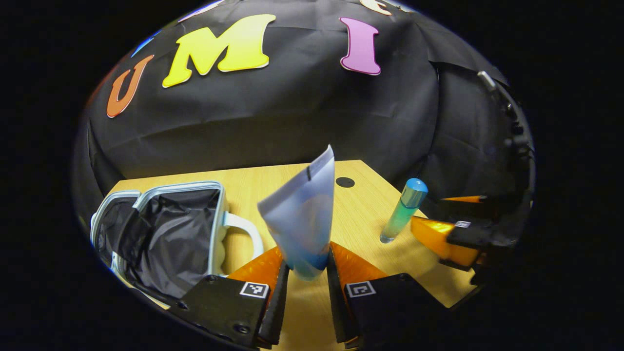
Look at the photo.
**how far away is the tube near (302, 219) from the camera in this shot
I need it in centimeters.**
7 cm from the camera.

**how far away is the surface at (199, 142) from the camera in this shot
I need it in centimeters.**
37 cm from the camera.

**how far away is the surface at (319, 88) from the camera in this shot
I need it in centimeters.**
37 cm from the camera.

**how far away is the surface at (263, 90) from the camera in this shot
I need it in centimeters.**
34 cm from the camera.

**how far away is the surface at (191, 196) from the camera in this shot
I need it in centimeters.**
26 cm from the camera.

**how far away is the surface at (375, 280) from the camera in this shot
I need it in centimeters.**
7 cm from the camera.

